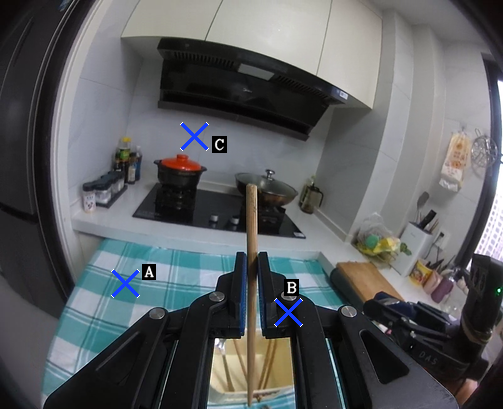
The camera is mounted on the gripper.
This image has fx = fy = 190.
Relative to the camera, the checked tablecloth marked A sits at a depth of 17.2in.
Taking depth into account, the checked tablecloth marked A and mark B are 21.3in apart.
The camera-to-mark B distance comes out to 2.9in.
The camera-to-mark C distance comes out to 40.9in.
